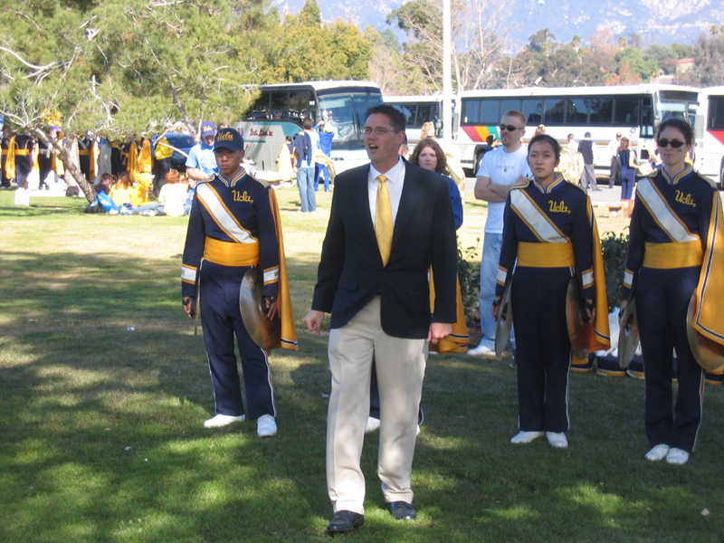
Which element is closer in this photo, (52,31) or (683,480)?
(683,480)

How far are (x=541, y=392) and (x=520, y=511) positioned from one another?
128 cm

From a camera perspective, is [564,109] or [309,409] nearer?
[309,409]

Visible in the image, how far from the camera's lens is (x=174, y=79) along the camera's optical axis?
20891mm

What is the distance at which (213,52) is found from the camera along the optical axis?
2258cm

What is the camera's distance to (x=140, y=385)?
6.70 m

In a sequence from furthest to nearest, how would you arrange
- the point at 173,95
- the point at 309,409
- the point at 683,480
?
the point at 173,95
the point at 309,409
the point at 683,480

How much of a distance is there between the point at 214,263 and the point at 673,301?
9.65 feet

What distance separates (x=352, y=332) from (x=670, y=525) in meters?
1.91

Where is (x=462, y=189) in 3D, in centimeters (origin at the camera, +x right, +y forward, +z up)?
(109, 912, 89)

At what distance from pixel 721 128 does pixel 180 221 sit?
19520 mm

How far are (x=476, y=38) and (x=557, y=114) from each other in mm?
21759

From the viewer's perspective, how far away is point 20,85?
56.1 ft

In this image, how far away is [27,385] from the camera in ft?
21.9

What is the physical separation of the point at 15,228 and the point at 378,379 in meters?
14.1

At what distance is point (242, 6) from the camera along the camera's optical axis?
34250 millimetres

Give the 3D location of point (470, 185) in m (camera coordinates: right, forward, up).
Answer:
(3.83, 29.67, 3.06)

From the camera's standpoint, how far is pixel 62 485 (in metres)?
4.74

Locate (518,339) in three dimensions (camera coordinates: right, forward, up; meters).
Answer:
(1.03, 5.53, -0.45)

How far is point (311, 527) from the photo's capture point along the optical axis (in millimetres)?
4250

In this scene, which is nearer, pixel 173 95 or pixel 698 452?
pixel 698 452

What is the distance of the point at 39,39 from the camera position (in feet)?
58.5

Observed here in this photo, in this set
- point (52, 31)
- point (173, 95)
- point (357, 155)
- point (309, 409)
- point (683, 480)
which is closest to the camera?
point (683, 480)
